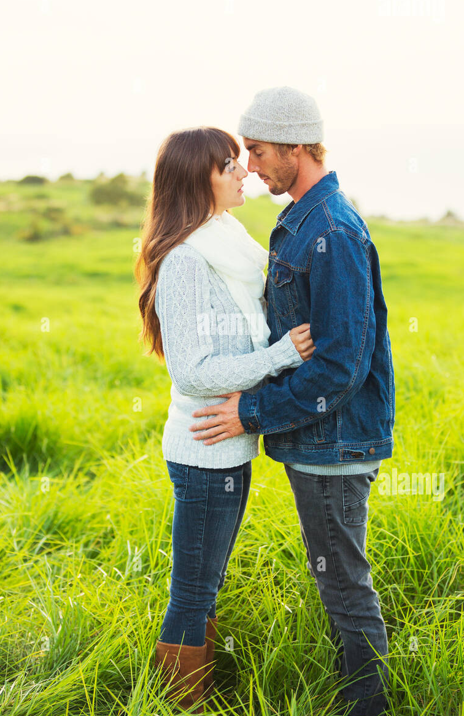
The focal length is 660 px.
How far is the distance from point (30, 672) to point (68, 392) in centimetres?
286

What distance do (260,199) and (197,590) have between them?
43.2ft

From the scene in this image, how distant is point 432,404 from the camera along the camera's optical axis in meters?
4.34

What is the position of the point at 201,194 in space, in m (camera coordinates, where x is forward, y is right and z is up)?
(2.23, -0.10, 0.55)

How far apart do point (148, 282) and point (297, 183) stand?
61 cm

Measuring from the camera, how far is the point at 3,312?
29.6 ft

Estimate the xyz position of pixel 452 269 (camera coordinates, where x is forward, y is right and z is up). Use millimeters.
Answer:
(12978, 4311, 1740)

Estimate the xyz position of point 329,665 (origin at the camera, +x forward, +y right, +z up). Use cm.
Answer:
(247, 36, -114)

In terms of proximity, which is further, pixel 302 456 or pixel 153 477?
pixel 153 477

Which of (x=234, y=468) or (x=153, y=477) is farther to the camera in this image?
(x=153, y=477)

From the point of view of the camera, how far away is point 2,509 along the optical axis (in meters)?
3.74

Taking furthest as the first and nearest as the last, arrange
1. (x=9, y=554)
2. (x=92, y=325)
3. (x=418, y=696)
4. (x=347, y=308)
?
1. (x=92, y=325)
2. (x=9, y=554)
3. (x=418, y=696)
4. (x=347, y=308)

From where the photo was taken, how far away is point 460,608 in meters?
2.77

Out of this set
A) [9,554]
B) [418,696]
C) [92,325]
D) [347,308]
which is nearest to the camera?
[347,308]

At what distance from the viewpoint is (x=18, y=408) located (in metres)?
4.79

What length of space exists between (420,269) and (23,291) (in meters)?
7.34

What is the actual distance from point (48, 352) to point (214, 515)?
461 centimetres

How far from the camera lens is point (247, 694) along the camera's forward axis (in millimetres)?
2471

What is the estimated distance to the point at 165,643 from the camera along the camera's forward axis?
2.29 metres

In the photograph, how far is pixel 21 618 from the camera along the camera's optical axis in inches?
110

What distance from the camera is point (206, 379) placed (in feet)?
6.94

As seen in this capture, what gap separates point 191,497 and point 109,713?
2.71 ft

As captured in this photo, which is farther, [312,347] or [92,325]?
[92,325]
